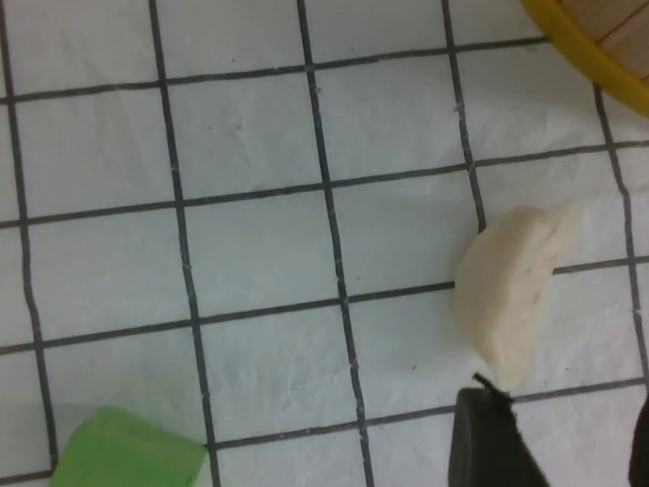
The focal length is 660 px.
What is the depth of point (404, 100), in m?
0.224
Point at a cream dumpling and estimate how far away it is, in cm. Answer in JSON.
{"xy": [511, 289], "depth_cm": 20.4}
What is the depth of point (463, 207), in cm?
22.2
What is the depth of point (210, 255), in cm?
21.4
